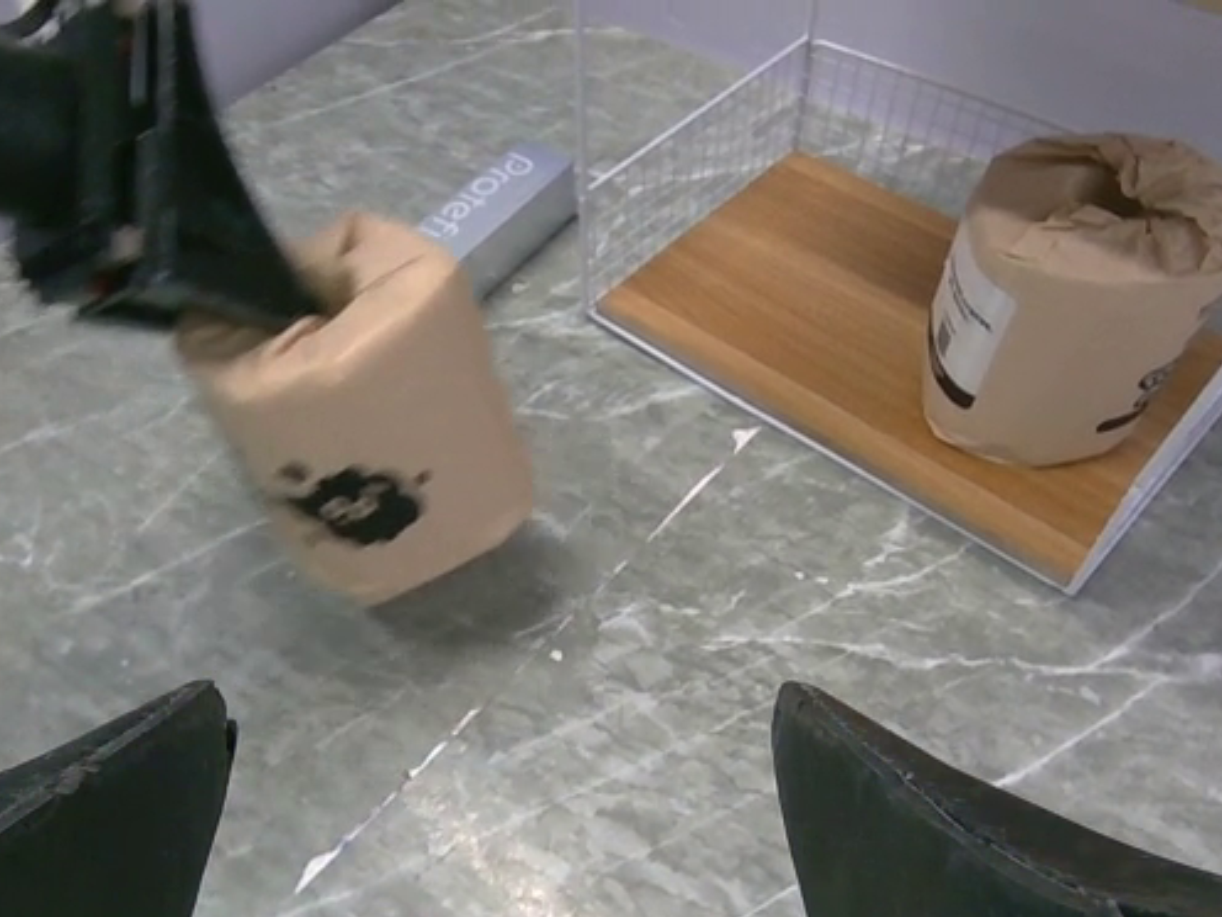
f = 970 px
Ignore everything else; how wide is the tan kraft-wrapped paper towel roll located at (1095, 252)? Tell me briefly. 108 mm
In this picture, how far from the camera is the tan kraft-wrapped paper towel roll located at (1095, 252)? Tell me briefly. 375 mm, roughly.
